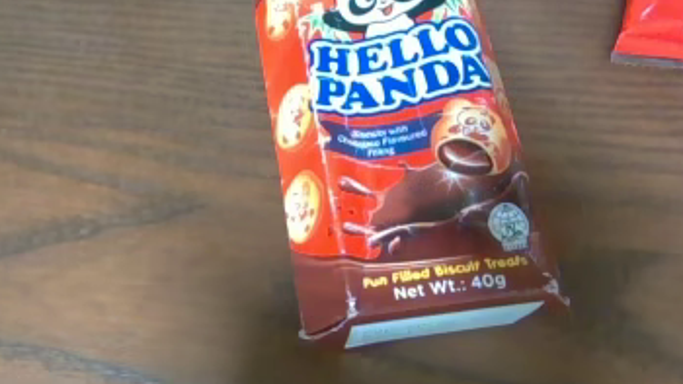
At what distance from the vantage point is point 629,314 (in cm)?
21.7

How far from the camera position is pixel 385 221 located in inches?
7.10

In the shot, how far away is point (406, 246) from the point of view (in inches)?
6.98

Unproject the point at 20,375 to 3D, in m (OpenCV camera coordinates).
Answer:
(-0.104, 0.059, 0.190)

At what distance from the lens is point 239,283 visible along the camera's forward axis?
0.210 metres

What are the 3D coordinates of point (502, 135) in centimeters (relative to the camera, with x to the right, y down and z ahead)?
(4.5, -1.6, 19.1)

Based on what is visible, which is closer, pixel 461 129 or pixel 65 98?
pixel 461 129

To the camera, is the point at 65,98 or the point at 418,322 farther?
the point at 65,98

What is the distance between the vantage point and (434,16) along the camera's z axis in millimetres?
205

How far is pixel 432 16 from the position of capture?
0.206 meters

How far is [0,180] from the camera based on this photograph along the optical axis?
21.8 centimetres

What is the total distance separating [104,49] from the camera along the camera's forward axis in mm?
246

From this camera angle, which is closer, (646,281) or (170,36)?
(646,281)

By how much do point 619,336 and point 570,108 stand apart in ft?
0.283

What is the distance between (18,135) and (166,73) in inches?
2.41

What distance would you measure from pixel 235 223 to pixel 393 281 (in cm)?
7.0

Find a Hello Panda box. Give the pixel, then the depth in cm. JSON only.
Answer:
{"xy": [402, 125], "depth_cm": 19.1}

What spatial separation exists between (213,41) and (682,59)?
0.576 ft
